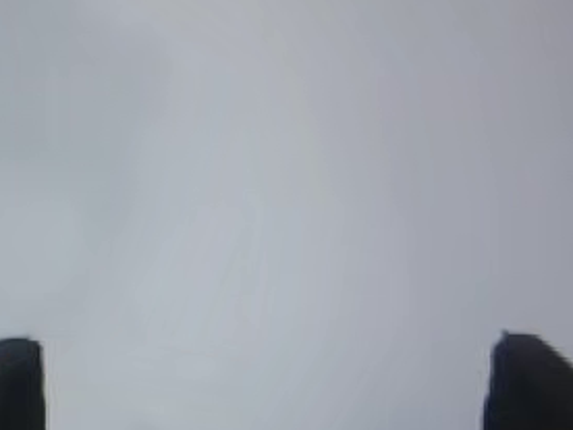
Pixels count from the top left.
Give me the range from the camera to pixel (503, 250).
I'd estimate 30.0 cm.
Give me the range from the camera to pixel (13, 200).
I'd estimate 31.7 cm.
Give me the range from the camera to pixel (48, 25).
I'd estimate 30.5 cm.
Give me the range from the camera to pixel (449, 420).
I'd estimate 31.2 cm.
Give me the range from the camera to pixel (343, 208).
I'd estimate 30.4 cm.
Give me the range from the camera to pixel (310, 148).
I'd estimate 30.2 cm.
